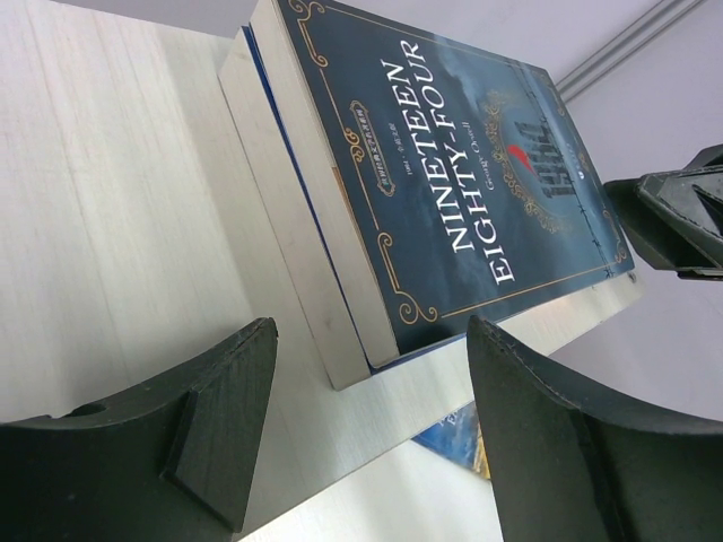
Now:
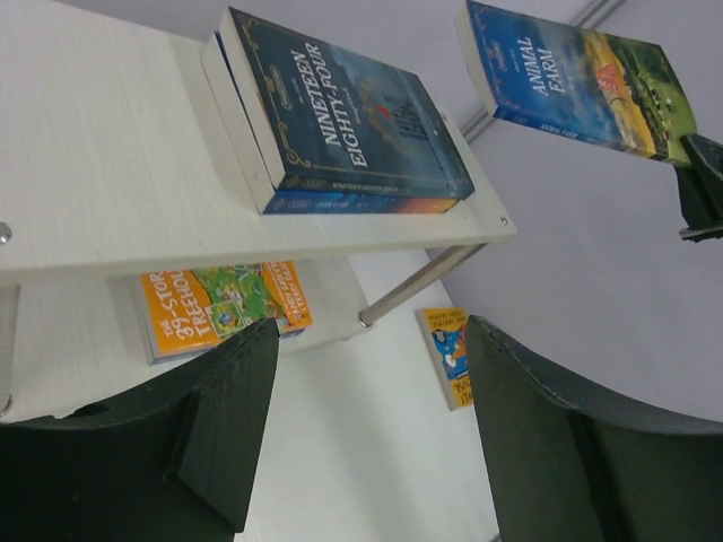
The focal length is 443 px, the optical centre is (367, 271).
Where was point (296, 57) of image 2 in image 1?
[390, 72]
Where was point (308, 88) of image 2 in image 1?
[416, 137]
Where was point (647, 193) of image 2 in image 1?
out of view
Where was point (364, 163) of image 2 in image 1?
[509, 274]
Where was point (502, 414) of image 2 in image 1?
on the gripper
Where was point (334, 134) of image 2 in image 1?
[463, 228]
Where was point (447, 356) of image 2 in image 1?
hidden
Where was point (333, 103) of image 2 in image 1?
[454, 159]
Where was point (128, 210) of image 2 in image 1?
hidden
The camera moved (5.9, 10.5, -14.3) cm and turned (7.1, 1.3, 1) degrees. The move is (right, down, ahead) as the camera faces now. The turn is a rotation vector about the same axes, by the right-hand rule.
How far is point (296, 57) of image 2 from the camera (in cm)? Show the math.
Match in image 1: (390, 72)
Lens distortion: small
Corrected for the turn = (390, 72) rotated by (-7.1, -1.3, -1) degrees = (376, 135)
Shift in x = 376 - 296 = 80 px
Pixels from centre = 376 - 367 = 9 px
Depth = (focal length * move right - pixels from centre * move ahead) / shift = (443 * 5.9 - 9 * (-14.3)) / 80 = (2613.7 - (-128.7)) / 80 = 2742.4 / 80 = 34.3 cm
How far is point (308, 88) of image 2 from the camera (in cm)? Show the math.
Match in image 1: (416, 137)
Lens distortion: small
Corrected for the turn = (416, 137) rotated by (-7.1, -1.3, -1) degrees = (403, 195)
Shift in y = 195 - 88 = 107 px
Pixels from centre = 195 - 271 = -76 px
Depth = (focal length * move down - pixels from centre * move ahead) / shift = (443 * 10.5 - (-76) * (-14.3)) / 107 = (4651.5 - 1086.8) / 107 = 3564.7 / 107 = 33.3 cm
